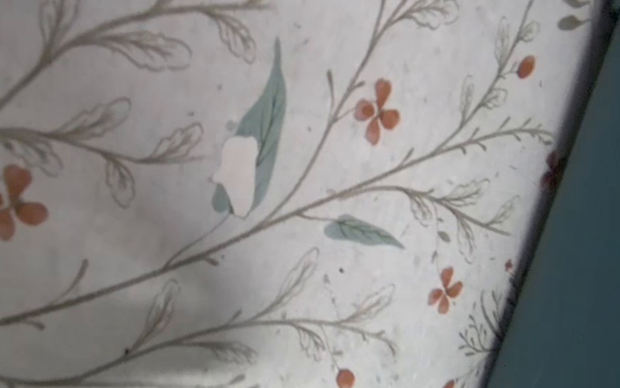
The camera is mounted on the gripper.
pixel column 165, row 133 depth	3.4 in.
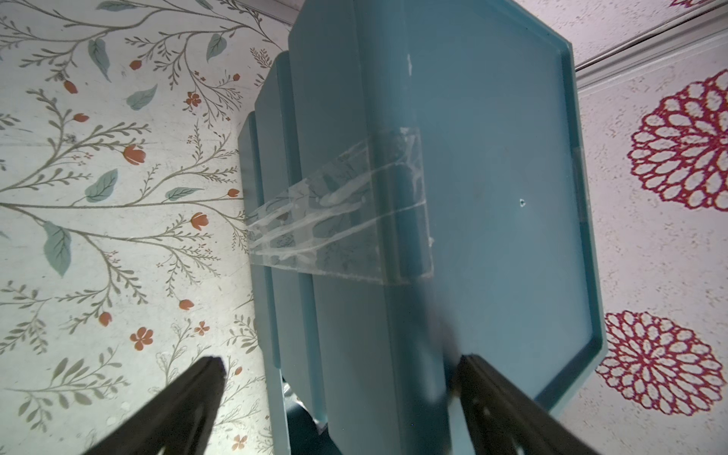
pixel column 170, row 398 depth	2.8 in.
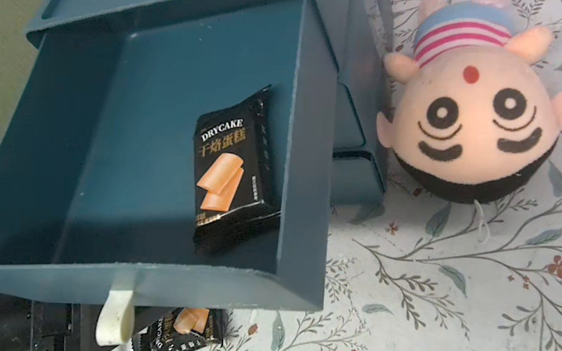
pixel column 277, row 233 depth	8.9 in.
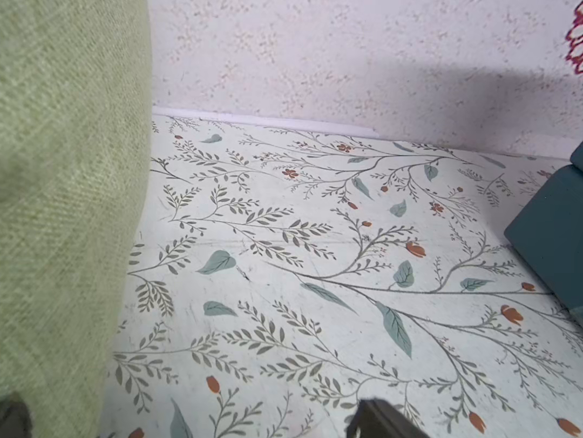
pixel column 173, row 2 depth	14.5 in.
